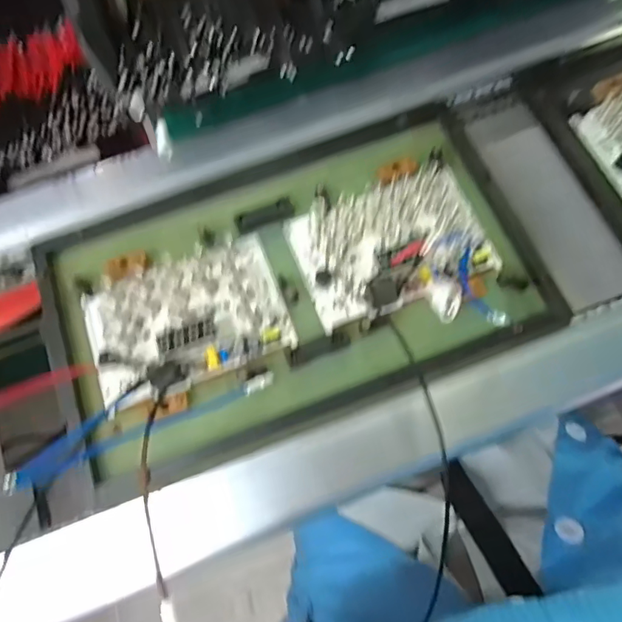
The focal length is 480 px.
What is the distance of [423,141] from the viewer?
1.231 feet

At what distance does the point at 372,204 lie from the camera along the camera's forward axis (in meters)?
0.36

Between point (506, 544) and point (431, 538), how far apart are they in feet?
0.19

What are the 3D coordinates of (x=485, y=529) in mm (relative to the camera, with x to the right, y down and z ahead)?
(133, 167, 364)

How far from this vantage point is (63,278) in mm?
350

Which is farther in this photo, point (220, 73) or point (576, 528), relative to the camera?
point (576, 528)

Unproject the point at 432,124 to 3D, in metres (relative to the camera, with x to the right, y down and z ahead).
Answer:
(0.099, -0.151, 0.386)

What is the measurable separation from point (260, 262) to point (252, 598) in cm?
84.1

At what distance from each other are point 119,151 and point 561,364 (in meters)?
0.42

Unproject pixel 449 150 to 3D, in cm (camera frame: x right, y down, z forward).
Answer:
(11.0, -12.8, 37.8)

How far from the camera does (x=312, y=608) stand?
431 millimetres

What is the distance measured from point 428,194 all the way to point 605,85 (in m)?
0.18

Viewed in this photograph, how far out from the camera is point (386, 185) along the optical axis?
0.36 m

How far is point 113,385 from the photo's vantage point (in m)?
0.33

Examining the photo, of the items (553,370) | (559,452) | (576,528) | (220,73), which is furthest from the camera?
(559,452)

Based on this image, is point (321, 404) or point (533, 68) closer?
point (321, 404)

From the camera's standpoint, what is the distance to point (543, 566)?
0.35 meters

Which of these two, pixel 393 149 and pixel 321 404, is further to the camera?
pixel 393 149

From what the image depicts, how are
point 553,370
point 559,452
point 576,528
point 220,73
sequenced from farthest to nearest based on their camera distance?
point 559,452 → point 553,370 → point 576,528 → point 220,73

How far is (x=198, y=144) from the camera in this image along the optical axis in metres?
0.40

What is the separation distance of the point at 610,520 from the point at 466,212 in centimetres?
27.3

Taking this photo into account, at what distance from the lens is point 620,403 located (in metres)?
1.09

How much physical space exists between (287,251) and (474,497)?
0.24 meters
